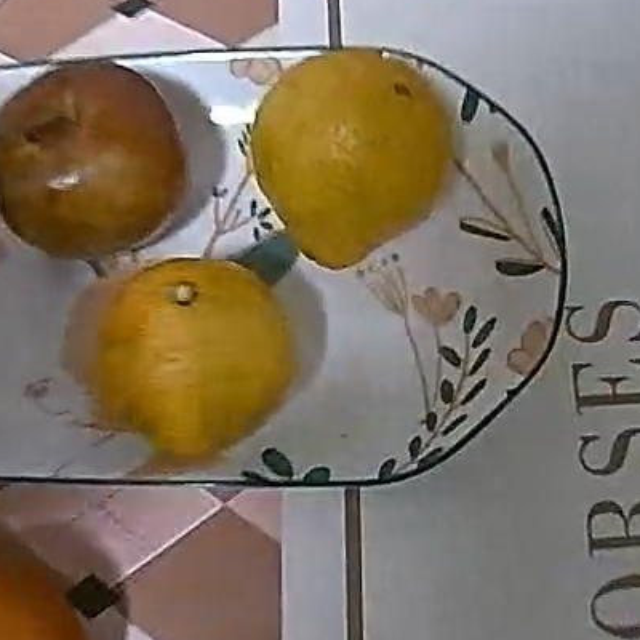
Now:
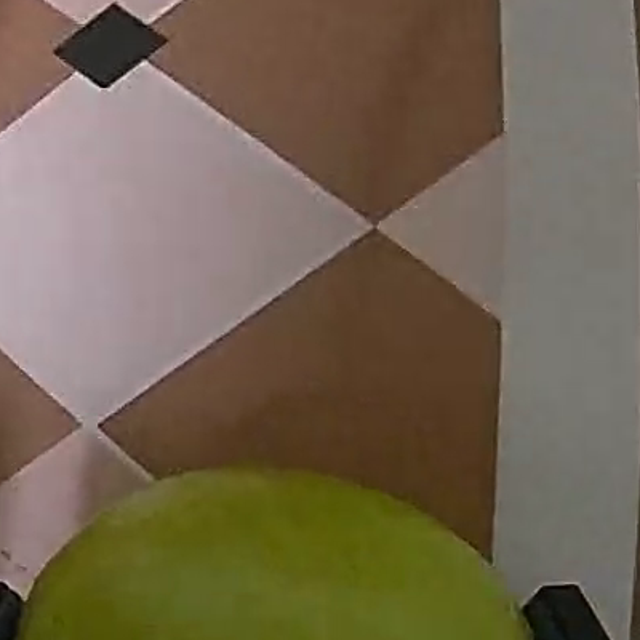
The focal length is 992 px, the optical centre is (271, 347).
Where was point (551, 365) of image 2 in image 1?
out of view
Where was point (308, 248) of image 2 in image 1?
out of view
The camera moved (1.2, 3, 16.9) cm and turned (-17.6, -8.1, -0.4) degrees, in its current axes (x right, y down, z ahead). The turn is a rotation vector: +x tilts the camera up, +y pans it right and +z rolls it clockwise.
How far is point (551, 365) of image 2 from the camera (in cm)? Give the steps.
In image 1: out of view, so can't triangulate
Depth: about 13.1 cm
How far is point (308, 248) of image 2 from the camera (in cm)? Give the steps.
In image 1: out of view, so can't triangulate
Depth: about 14.1 cm
